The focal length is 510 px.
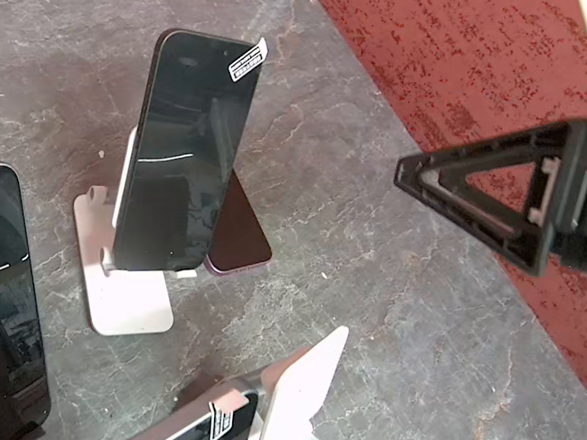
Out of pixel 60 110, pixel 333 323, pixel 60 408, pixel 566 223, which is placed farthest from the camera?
pixel 333 323

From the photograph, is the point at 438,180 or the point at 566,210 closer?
the point at 566,210

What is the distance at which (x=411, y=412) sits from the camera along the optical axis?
1.631ft

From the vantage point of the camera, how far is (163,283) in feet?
1.273

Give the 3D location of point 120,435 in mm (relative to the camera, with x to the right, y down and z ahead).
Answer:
(-111, 133, 320)

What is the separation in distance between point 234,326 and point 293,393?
146 mm

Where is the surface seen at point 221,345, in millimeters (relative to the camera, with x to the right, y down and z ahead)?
(-56, 92, 405)

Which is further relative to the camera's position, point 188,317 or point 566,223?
point 188,317

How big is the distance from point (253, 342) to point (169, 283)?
3.22 inches

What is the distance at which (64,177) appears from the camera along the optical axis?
0.385m

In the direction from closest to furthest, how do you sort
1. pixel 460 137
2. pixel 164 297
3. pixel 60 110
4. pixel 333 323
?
pixel 164 297, pixel 60 110, pixel 333 323, pixel 460 137

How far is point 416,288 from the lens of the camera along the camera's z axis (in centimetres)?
59.1

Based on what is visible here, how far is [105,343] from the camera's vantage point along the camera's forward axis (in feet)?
1.122

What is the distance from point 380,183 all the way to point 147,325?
14.42 inches

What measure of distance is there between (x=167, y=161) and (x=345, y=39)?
61.5 cm

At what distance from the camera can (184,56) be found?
0.287 metres

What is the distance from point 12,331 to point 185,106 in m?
0.155

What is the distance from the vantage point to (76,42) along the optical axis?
46.9cm

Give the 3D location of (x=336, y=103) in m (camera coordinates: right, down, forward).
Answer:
(0.045, -0.135, 0.686)

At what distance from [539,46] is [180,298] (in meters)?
0.528

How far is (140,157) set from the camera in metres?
0.298

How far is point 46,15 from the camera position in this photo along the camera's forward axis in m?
0.462

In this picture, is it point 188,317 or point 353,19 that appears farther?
point 353,19
